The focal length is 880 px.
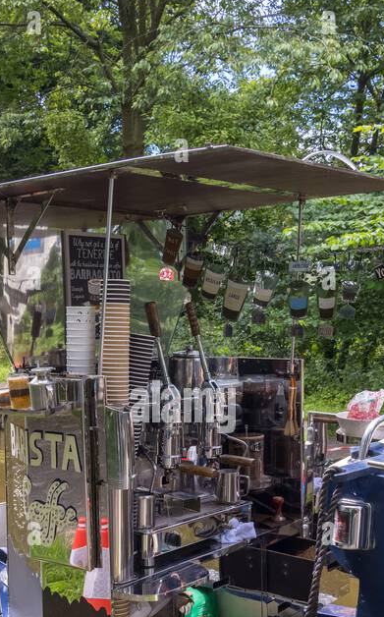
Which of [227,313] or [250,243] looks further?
[250,243]

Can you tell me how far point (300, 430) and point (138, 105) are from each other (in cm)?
924

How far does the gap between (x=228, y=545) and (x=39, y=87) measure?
14968mm

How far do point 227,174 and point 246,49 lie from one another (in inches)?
351

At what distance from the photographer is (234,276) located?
184 inches

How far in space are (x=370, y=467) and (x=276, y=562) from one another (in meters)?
2.53

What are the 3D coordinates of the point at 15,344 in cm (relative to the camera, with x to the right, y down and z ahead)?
(-77, 16, 383)

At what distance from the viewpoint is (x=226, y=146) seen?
292cm

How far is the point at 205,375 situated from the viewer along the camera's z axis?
4.12 metres

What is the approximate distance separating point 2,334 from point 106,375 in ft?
2.59

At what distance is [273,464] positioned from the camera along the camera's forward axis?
446 cm

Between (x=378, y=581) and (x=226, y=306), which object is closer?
(x=378, y=581)

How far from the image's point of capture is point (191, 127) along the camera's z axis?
12.5 meters

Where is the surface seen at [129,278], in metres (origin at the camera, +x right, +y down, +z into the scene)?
(-0.30, -0.13, 4.22)

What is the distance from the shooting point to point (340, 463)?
1968mm

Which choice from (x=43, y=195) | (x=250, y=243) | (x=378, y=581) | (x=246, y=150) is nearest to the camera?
(x=378, y=581)

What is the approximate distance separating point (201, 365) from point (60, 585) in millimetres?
1304

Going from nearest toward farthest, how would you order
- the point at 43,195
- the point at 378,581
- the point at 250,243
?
1. the point at 378,581
2. the point at 43,195
3. the point at 250,243

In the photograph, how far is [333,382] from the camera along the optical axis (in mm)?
11843

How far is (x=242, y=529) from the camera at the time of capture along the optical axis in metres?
3.69

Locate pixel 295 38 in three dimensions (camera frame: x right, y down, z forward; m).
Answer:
(1.31, -3.36, 11.86)

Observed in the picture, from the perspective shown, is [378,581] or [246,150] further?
[246,150]

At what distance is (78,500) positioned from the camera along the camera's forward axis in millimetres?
3026
